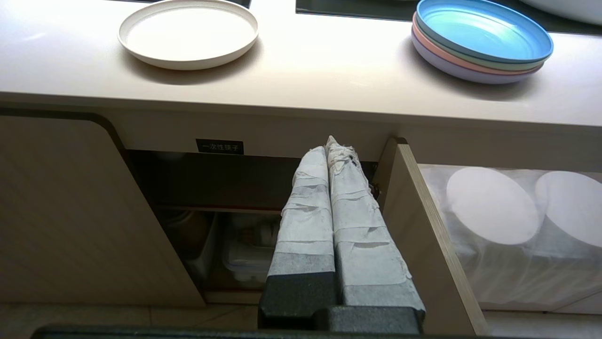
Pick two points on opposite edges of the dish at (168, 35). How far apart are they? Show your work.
Real size ≈ 19.1 cm
Opposite edges: (118, 35), (257, 35)
Size in the image = 257 - 118 = 139 px
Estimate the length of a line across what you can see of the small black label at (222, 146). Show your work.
Real size ≈ 6.6 cm
Opposite edges: (197, 145), (243, 148)
Size in the image = √((243 - 197)² + (148 - 145)²) = 46 px
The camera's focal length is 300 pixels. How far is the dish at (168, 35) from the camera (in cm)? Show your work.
Distance from the camera = focal length · real size / size in the image = 300 · 19.1 / 139 = 41.2 cm
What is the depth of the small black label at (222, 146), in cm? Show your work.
Distance from the camera = focal length · real size / size in the image = 300 · 6.6 / 46 = 43.0 cm
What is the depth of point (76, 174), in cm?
47.7
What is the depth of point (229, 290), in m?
1.005
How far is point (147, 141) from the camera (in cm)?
43.7
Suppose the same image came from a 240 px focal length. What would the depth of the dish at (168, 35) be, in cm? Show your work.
Distance from the camera = focal length · real size / size in the image = 240 · 19.1 / 139 = 33.0 cm
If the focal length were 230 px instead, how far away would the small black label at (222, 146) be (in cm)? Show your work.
Distance from the camera = focal length · real size / size in the image = 230 · 6.6 / 46 = 33.0 cm
